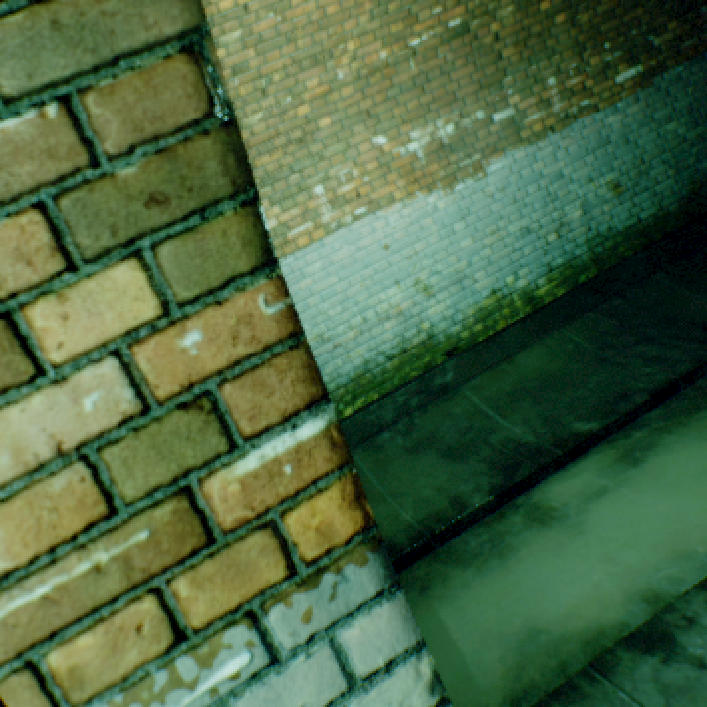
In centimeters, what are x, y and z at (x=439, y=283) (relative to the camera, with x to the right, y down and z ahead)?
(83, -73, 647)

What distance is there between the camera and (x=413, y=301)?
639 centimetres

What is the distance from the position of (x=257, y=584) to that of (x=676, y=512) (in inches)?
167

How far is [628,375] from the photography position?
6.02 metres

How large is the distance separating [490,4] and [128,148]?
21.0ft

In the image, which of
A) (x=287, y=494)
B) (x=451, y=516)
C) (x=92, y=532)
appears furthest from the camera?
(x=451, y=516)

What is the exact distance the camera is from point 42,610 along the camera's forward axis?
2.41 feet

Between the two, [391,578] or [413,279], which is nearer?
[391,578]

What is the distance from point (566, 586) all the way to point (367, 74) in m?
4.41

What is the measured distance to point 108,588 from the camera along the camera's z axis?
0.76m

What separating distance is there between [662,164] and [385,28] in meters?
3.64

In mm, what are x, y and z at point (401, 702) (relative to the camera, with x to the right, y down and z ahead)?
(58, 463, 932)

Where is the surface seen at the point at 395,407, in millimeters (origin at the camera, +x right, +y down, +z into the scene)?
(374, 485, 6335)

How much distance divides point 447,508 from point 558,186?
3.66 meters

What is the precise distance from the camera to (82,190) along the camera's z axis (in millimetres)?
660

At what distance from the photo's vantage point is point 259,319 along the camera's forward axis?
30.4 inches

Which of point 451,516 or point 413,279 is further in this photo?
point 413,279

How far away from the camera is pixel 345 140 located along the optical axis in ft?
19.2

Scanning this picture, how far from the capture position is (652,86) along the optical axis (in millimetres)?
7087

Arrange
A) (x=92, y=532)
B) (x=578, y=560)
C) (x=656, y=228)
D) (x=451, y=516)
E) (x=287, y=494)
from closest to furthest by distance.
1. (x=92, y=532)
2. (x=287, y=494)
3. (x=578, y=560)
4. (x=451, y=516)
5. (x=656, y=228)

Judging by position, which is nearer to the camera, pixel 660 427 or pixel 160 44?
pixel 160 44

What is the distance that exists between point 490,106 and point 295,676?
6420 mm

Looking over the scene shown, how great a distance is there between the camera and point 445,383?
6.49 m
